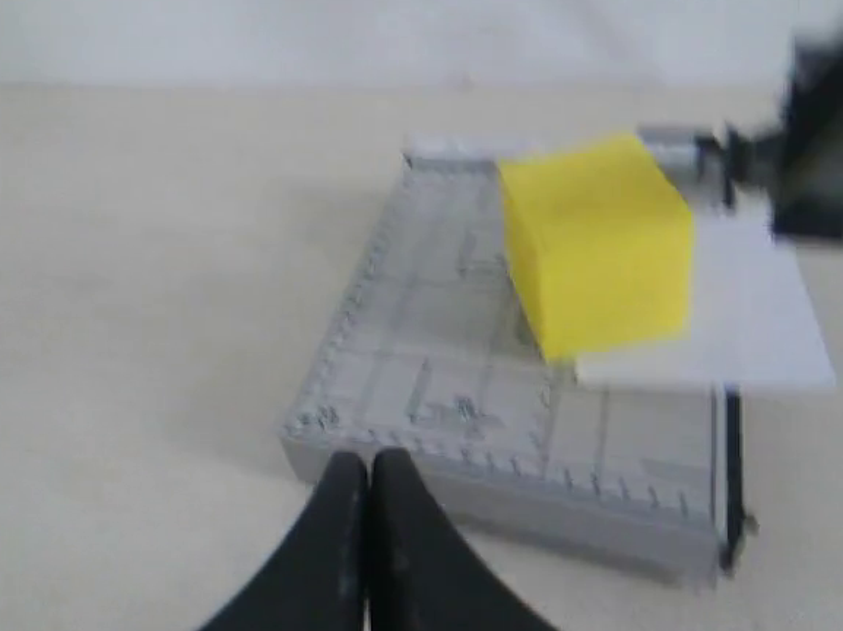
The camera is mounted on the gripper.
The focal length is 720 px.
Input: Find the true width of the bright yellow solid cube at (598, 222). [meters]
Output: 0.081m.
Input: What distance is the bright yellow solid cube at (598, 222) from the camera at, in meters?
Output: 0.281m.
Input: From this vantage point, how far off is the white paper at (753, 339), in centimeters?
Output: 30.6cm.
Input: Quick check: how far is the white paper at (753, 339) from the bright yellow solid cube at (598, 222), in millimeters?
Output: 90mm.
